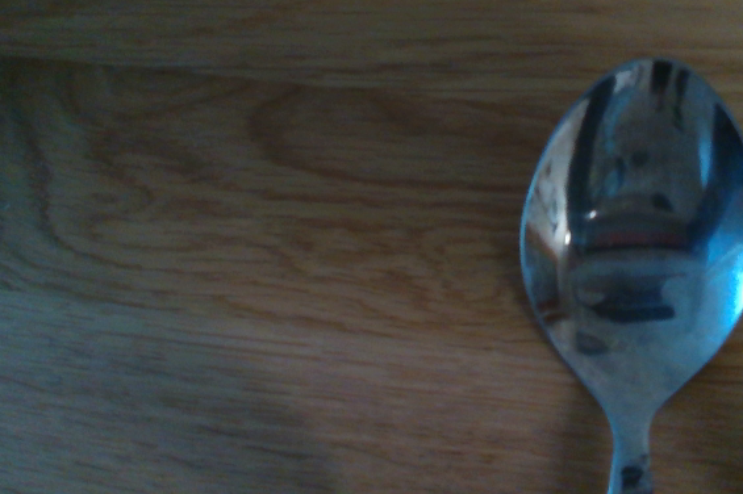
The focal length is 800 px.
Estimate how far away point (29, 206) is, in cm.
17.4
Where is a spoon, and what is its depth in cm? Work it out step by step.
Position in the image: (641, 230)
Edge pixels: (522, 217), (734, 322)
Size in the image = √((734 − 522)² + (322 − 217)²) = 237 px
Real size ≈ 4.1 cm
Depth = focal length × real size / size in the image = 800 × 4.1 / 237 = 13.8 cm
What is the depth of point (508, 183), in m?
0.163
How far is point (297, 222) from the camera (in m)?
0.167
